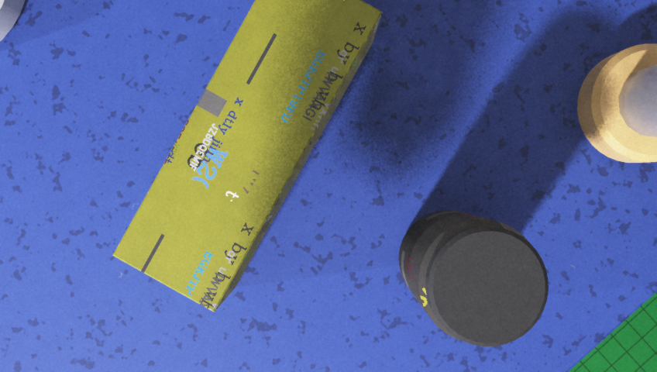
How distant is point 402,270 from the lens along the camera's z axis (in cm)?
48.3

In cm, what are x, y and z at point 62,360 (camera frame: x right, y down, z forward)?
(-16.7, 11.0, 51.1)

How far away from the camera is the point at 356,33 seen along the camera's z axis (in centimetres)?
41.2

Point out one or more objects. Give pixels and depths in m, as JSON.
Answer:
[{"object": "jar", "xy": [474, 277], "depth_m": 0.373}]

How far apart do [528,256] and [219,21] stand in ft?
0.820

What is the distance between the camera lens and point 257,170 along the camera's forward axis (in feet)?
1.355

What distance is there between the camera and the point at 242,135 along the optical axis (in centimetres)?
41.3

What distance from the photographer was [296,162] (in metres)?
0.413

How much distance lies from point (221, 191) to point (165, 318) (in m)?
0.136

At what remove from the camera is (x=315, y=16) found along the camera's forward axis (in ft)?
1.352

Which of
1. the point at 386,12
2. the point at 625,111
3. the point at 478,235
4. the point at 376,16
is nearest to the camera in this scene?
the point at 478,235

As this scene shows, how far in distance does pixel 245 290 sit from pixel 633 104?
10.03 inches

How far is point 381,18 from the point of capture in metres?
0.509

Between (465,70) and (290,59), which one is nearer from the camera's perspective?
(290,59)

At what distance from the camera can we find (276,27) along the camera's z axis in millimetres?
412

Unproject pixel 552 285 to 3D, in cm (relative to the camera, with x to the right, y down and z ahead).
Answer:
(14.1, 6.3, 51.1)

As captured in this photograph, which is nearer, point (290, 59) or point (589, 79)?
point (290, 59)

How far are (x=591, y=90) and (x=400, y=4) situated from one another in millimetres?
127
